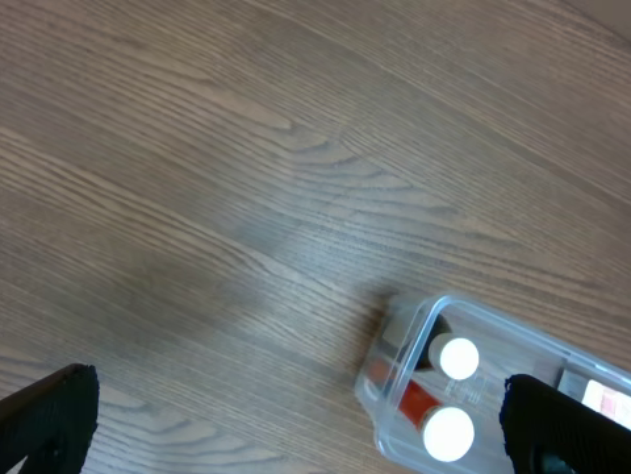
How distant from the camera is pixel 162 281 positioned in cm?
37.0

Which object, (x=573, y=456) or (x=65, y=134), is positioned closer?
(x=573, y=456)

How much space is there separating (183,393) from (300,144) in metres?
0.248

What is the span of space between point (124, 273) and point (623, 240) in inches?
20.27

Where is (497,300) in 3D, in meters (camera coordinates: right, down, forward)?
(0.185, 0.065, 0.441)

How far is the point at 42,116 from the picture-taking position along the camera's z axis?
351 mm

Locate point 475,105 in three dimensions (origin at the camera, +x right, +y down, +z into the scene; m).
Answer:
(0.161, -0.133, 0.438)

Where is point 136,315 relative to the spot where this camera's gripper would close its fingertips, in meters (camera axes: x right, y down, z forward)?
(-0.152, 0.034, 0.270)

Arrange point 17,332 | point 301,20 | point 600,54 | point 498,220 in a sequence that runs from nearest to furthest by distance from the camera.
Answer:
point 17,332 < point 301,20 < point 498,220 < point 600,54

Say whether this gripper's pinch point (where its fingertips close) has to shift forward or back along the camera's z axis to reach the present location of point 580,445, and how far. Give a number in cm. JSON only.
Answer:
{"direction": "back", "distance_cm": 2.4}

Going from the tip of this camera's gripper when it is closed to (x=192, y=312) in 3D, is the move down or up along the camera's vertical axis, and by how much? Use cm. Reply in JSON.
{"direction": "down", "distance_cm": 3.3}

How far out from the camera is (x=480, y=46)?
440 mm

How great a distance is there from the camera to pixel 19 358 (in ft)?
1.132

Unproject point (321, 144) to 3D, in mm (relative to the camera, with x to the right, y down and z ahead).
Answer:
(5, -87, 403)

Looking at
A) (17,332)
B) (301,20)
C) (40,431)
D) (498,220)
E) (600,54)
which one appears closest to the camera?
(40,431)

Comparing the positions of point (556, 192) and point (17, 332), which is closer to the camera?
point (17, 332)

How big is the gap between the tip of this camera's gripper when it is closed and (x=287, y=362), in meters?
0.310

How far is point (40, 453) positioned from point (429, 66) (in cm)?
44.0

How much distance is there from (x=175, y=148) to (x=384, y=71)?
21.2 cm

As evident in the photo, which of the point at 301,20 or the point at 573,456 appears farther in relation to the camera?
the point at 301,20

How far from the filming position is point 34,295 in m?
0.348

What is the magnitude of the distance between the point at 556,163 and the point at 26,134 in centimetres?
50.9

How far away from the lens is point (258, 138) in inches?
15.37

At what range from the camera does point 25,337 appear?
1.136 feet

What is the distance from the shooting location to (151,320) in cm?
36.8

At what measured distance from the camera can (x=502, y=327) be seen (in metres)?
0.442

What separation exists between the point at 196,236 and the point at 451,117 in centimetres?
27.5
